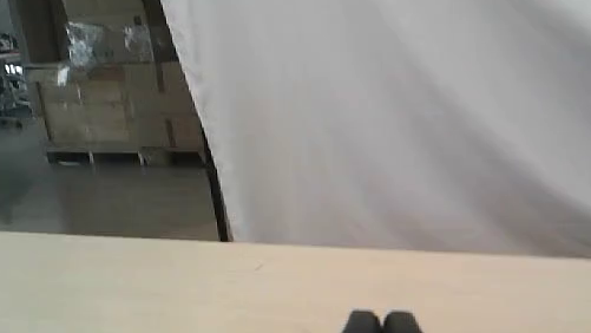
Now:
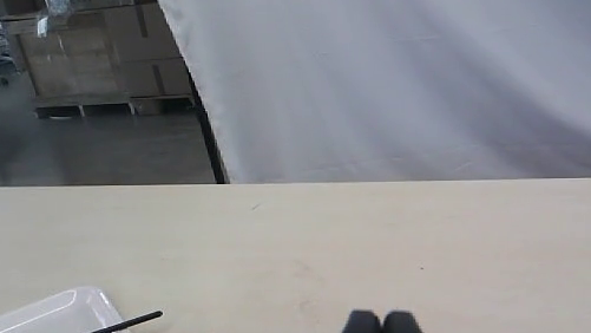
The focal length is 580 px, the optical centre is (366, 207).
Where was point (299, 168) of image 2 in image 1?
[303, 229]
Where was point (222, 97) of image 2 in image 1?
[233, 156]
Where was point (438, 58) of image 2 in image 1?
[445, 132]
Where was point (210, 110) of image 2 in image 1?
[220, 167]
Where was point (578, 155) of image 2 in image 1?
[579, 234]
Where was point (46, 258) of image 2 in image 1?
[49, 307]
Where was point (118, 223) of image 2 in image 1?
[123, 276]
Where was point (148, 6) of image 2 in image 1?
[167, 65]
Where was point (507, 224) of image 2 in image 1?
[508, 302]
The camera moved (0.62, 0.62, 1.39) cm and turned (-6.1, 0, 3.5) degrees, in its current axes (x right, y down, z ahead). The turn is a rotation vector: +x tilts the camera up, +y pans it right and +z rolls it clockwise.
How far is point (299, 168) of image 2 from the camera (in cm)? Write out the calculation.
Match in image 1: (303, 229)
Lens distortion: small
Corrected for the turn = (303, 229) rotated by (6.1, 0, -3.5) degrees = (302, 171)
Disparity in x = 302 - 299 = 3 px, too small to triangulate
Depth ≈ 124.7 cm
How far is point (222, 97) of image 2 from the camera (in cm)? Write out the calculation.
Match in image 1: (233, 156)
Lens distortion: small
Corrected for the turn = (233, 156) rotated by (6.1, 0, -3.5) degrees = (226, 101)
Disparity in x = 226 - 222 = 4 px, too small to triangulate
Depth ≈ 118.9 cm
